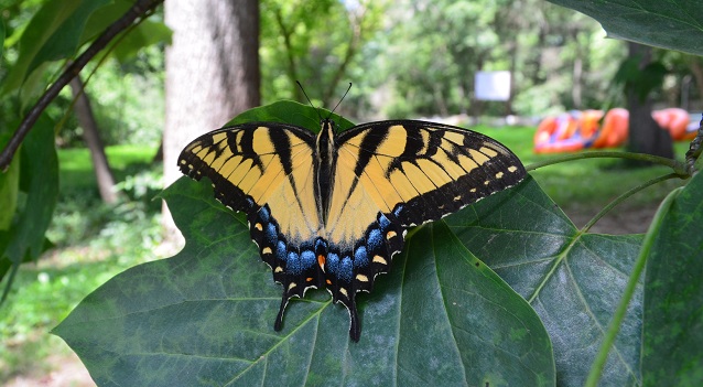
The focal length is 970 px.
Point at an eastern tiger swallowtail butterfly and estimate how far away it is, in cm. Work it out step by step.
Location: (344, 194)
Opposite edges: (182, 171), (522, 178)
Size in pixels = √((522 - 182)² + (178 - 171)²) = 340 px
True size ≈ 10.6 cm
Depth = focal length × true size / size in pixels = 970 × 10.6 / 340 = 30.2 cm
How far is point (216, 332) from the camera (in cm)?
28.2
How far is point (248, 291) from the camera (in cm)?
28.4
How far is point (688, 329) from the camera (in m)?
0.256
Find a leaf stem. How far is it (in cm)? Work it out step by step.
Location: (616, 156)
Opposite edges: (528, 165), (684, 165)
Size in pixels = 684 - 528 = 156 px
True size ≈ 4.5 cm
Depth = focal length × true size / size in pixels = 970 × 4.5 / 156 = 28.0 cm
